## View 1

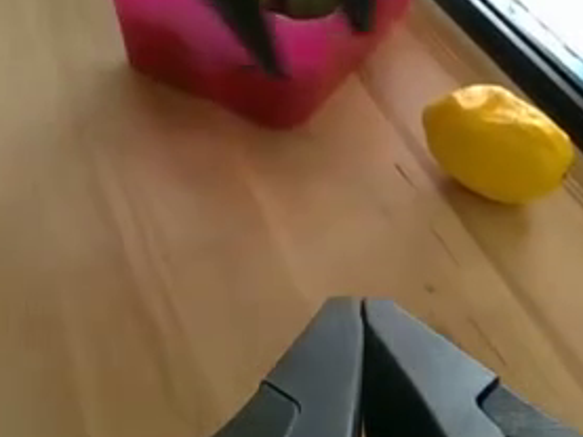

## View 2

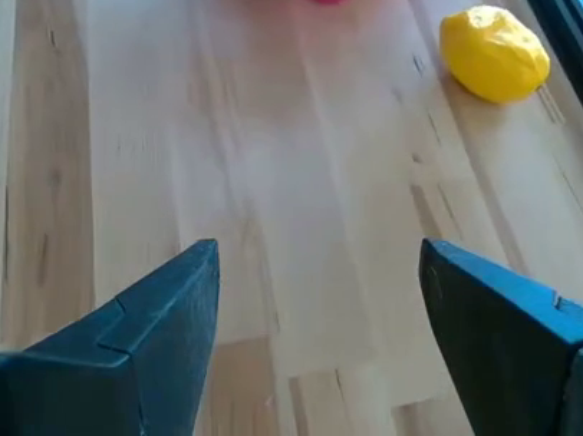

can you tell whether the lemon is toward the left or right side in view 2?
right
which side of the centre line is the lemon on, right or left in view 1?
right
